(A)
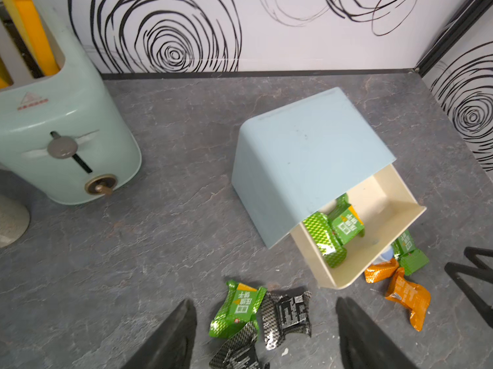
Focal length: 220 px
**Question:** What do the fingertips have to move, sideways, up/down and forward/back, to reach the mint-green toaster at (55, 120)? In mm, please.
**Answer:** 211 millimeters to the left, 41 millimeters up, 161 millimeters forward

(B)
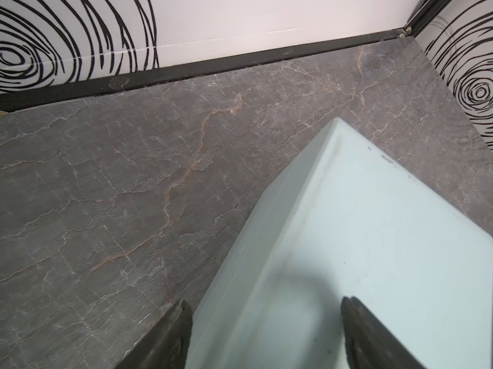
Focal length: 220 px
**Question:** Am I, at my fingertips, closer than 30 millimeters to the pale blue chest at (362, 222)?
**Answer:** no

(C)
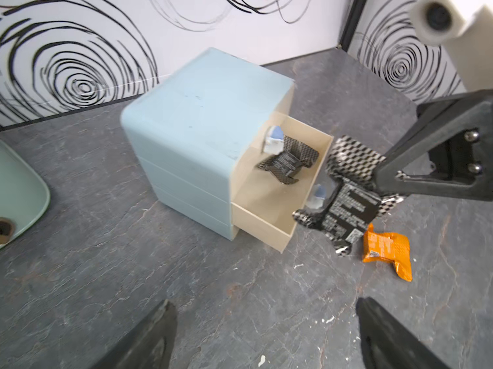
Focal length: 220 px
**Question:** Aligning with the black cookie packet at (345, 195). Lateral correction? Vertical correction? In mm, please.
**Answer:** 61 millimeters to the right, 4 millimeters up

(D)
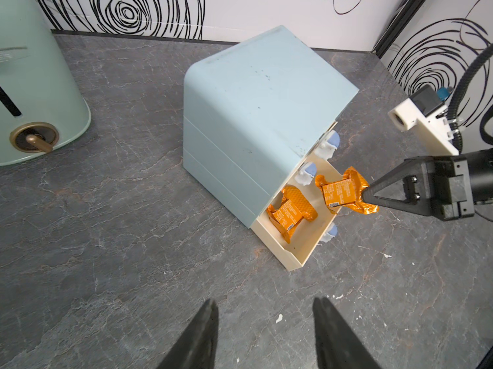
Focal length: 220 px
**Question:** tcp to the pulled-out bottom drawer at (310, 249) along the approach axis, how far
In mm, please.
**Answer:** 156 millimeters

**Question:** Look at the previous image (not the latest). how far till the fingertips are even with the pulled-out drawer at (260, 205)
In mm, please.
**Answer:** 192 millimeters

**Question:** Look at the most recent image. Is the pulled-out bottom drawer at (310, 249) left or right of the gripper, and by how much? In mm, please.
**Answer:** 58 millimeters to the right

